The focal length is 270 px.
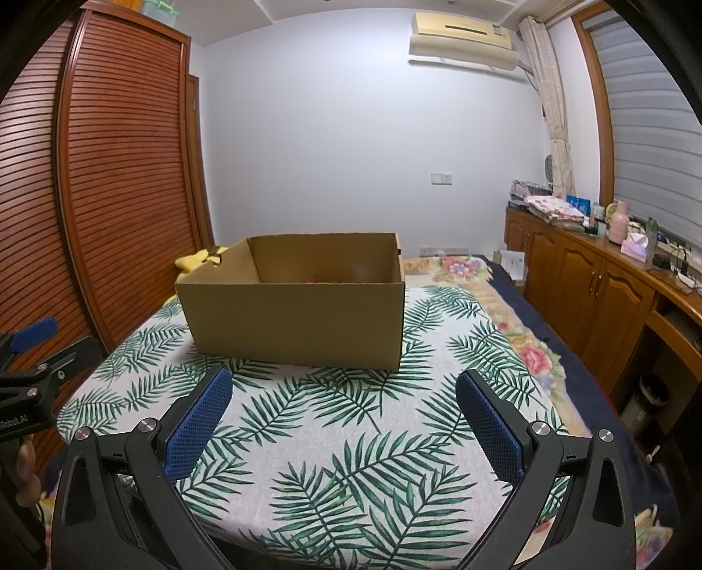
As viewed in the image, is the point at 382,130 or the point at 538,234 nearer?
the point at 538,234

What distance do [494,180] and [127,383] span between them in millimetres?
2420

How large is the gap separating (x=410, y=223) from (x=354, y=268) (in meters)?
1.708

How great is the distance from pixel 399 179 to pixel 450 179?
1.360 ft

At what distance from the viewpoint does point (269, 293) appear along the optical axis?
0.304m

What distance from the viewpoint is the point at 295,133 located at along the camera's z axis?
1824mm

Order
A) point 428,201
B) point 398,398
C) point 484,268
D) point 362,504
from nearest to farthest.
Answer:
point 362,504 < point 398,398 < point 484,268 < point 428,201

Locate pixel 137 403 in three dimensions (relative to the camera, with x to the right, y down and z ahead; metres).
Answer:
(-0.284, 0.155, 0.269)

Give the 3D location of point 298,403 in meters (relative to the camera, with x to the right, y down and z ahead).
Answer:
(-0.052, 0.130, 0.293)

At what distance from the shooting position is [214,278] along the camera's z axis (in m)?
0.416

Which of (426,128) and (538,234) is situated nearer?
(538,234)

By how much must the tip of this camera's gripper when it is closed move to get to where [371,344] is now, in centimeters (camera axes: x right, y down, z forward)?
(3.3, 2.8, 19.1)

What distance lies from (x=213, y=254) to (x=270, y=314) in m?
1.054

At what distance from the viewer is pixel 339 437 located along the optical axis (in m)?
0.247

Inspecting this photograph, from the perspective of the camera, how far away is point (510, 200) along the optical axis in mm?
1861

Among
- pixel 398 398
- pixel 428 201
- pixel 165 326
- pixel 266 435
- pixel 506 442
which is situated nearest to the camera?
pixel 506 442

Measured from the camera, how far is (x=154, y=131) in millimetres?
787

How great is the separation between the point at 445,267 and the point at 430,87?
1476 millimetres

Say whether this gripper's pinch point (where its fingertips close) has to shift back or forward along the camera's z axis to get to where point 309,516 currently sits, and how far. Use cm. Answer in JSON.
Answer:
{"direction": "forward", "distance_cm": 3.6}

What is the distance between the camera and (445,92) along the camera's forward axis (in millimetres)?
1564

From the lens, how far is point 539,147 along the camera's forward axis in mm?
1612

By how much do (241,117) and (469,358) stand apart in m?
2.314

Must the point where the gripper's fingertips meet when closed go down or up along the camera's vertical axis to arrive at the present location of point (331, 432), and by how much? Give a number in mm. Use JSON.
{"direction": "down", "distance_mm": 110}

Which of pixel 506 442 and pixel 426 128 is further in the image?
pixel 426 128

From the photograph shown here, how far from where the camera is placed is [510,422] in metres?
0.065

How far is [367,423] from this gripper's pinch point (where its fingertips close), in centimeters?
16.9

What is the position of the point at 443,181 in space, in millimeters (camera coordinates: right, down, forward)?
(784, -855, 1892)
